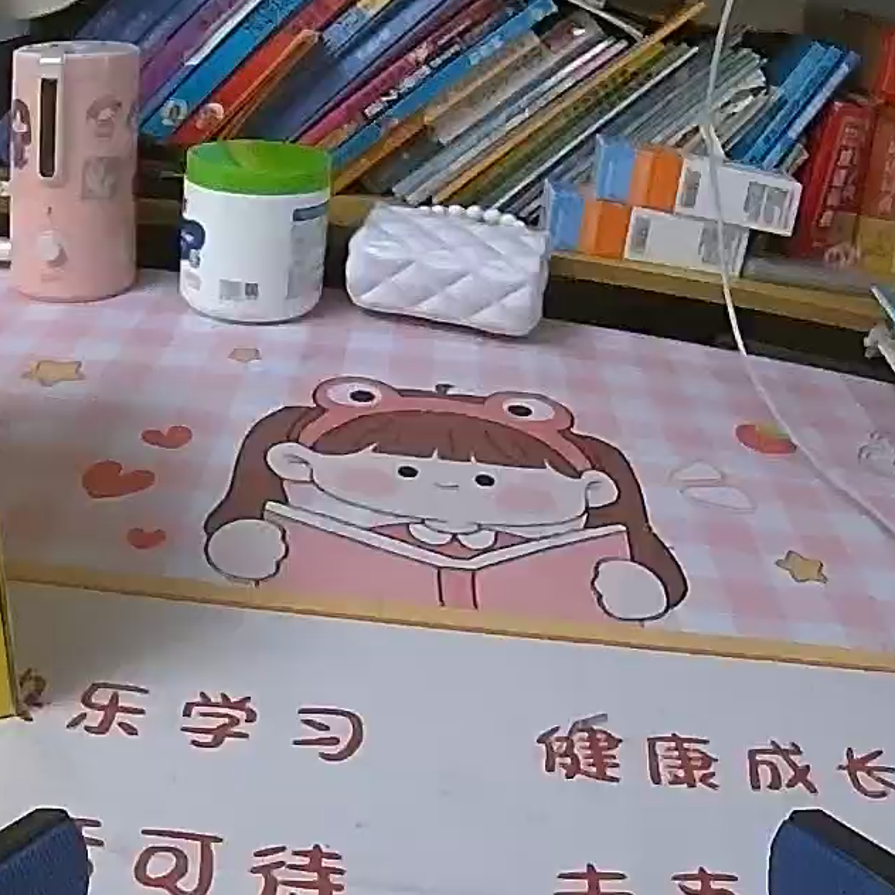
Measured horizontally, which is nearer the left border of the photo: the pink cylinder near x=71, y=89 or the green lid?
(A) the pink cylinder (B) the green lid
A
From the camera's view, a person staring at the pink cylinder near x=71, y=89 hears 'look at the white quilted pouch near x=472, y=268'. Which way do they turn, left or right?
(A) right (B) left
A
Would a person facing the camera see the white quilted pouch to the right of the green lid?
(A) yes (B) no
B
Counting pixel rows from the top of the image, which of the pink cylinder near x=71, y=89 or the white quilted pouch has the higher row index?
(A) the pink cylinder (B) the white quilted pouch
B
